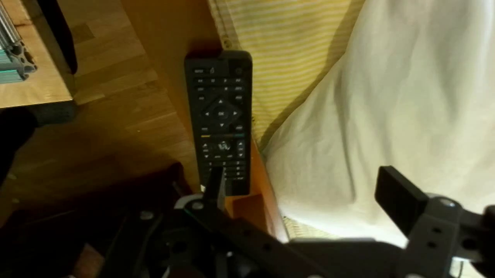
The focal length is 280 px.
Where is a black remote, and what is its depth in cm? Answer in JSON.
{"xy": [219, 72], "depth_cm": 23.1}
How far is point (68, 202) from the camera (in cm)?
168.7
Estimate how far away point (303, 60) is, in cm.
36.4
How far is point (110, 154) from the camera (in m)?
1.502
